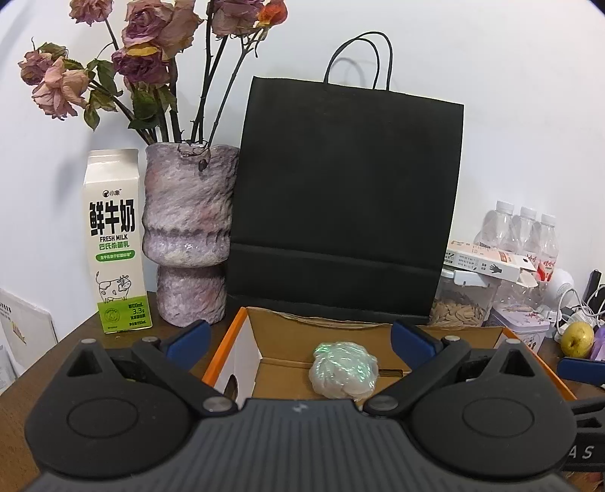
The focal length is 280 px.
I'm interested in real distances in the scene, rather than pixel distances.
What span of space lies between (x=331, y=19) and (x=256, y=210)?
0.338 metres

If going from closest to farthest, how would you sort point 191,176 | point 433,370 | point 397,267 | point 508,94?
1. point 433,370
2. point 191,176
3. point 397,267
4. point 508,94

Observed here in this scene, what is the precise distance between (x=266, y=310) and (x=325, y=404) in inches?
9.39

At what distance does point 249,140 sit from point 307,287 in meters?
0.183

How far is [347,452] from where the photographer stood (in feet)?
0.145

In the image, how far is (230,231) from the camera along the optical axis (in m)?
0.348

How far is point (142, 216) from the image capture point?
12.22 inches

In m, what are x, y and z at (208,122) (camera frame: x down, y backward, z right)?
(-0.201, -0.388, -0.144)

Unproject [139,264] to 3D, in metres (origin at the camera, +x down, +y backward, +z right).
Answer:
(0.015, -0.311, -0.201)

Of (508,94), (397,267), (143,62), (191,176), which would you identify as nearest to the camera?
(143,62)

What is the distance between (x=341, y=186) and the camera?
302 mm

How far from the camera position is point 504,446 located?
1.41 inches

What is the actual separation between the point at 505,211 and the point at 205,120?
0.504 meters

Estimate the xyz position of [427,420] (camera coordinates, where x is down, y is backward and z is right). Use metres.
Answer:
(0.037, -0.050, 0.028)

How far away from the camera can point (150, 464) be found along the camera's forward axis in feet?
0.117

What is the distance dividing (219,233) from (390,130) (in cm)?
23.3

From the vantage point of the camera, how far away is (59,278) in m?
0.485

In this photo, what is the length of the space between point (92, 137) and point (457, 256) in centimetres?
64.6

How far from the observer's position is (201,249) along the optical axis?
0.320 m

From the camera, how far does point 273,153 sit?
298 mm

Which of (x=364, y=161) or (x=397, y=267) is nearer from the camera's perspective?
(x=364, y=161)

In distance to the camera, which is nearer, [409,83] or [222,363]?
[222,363]

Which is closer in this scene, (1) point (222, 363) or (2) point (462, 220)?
(1) point (222, 363)
